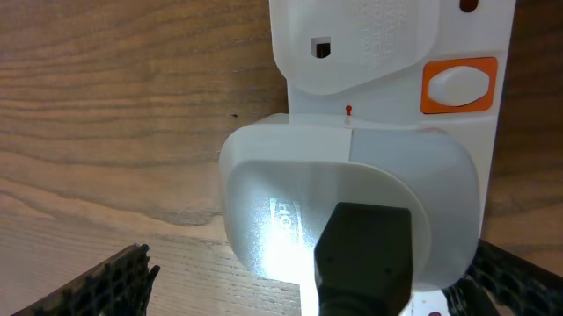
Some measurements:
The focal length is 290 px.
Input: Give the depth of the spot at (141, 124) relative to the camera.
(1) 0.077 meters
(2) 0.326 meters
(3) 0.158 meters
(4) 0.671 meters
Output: (3)
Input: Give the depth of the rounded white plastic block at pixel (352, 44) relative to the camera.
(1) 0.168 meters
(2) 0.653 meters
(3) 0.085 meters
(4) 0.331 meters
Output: (3)
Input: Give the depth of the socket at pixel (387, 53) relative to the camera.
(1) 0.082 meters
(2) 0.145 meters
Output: (1)
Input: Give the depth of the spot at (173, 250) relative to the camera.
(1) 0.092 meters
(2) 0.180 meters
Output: (2)
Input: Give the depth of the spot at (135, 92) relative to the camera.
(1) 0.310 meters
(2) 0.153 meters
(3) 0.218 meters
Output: (2)
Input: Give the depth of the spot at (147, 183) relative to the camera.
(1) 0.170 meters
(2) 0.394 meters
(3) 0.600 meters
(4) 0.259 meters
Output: (1)
